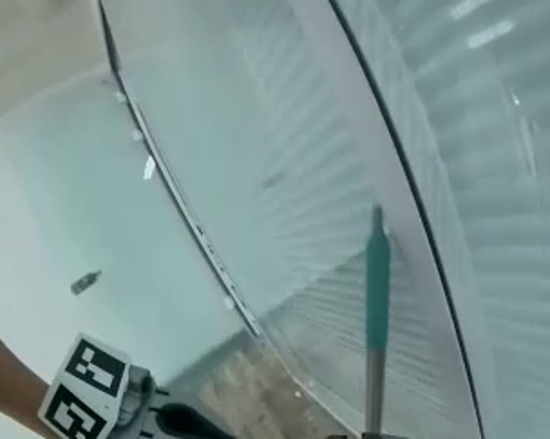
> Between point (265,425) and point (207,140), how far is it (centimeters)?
111.3 cm
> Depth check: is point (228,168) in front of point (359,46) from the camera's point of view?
No
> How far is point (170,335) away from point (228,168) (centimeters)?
183.5 cm
